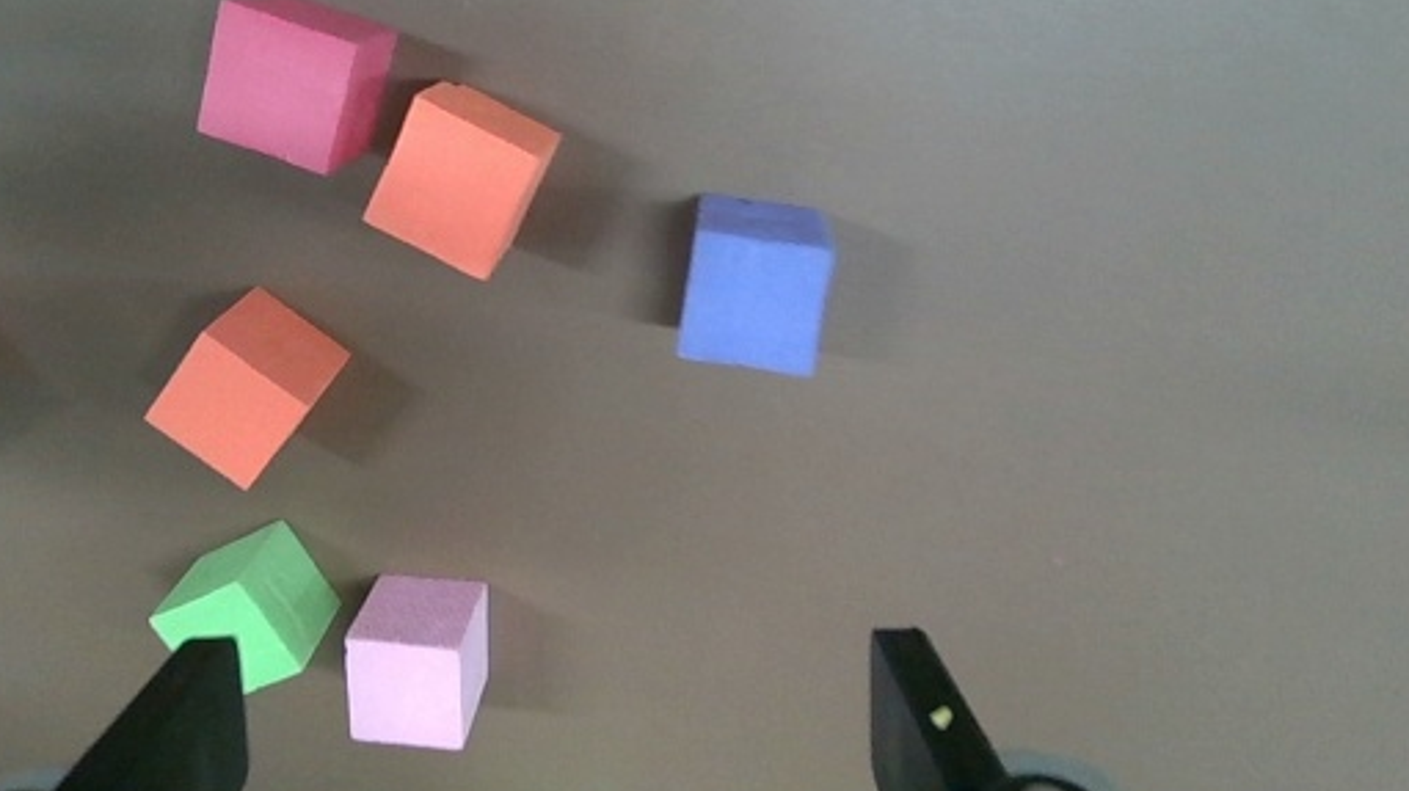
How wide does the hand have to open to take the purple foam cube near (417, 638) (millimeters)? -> Something like 71 mm.
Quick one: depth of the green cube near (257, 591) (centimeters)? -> The depth is 53.4 cm.
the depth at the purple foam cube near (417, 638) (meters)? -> Maybe 0.530 m.
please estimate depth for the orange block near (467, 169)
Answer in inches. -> I'd estimate 17.7 in.
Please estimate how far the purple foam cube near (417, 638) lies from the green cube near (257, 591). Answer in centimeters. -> Best guess: 8.4 cm.
